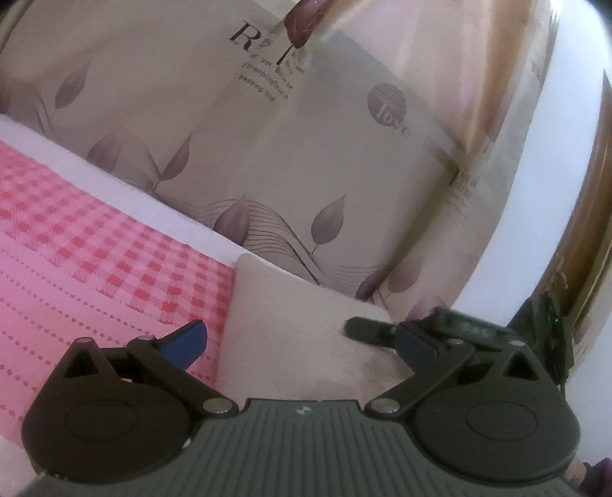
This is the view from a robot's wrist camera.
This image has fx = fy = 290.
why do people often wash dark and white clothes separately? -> so the dye from the dark clothes doesn't run and stain the white ones.
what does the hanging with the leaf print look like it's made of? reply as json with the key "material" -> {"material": "fabric"}
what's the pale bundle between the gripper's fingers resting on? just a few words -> a pink, partly checked cloth
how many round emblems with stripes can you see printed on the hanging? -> there's one round striped emblem.
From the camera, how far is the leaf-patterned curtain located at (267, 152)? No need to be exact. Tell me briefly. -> Around 16 inches.
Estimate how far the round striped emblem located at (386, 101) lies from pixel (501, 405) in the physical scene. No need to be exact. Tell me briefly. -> Close to 19 inches.
